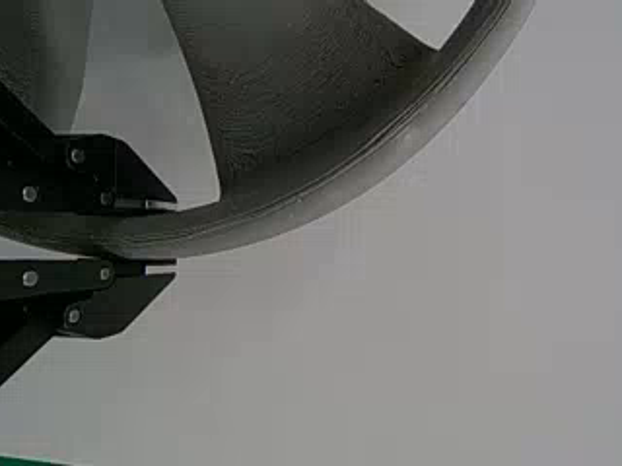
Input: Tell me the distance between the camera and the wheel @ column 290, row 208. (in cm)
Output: 12 centimetres
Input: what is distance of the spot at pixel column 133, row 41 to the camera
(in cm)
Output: 26 centimetres
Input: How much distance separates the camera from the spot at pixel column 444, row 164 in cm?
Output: 23 centimetres
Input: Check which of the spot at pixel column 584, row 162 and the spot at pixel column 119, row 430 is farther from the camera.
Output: the spot at pixel column 119, row 430
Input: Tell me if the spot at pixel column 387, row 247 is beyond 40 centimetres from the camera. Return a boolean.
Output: false
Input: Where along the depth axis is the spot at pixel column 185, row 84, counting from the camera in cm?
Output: 25 centimetres
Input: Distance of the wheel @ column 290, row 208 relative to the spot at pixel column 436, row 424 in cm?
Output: 18 centimetres
